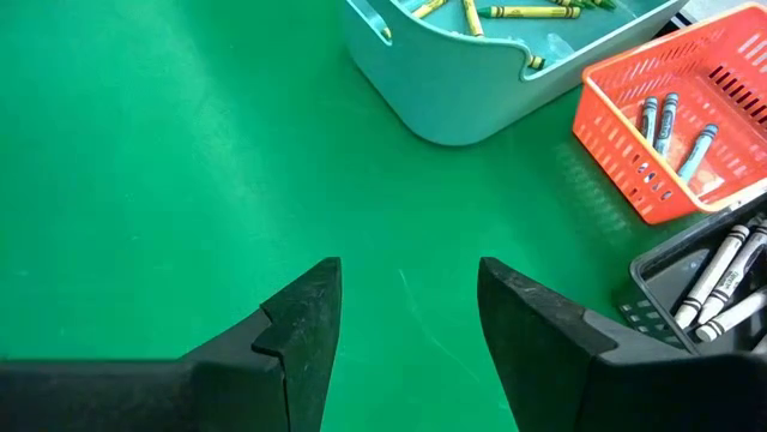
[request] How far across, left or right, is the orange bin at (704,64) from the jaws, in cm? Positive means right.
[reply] 24.2
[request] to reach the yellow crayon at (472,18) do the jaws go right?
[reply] yes
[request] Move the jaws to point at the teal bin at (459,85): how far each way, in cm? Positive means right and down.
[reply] 3.2, -4.5
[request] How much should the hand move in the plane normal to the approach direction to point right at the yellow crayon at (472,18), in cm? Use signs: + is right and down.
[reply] 6.7, -9.4
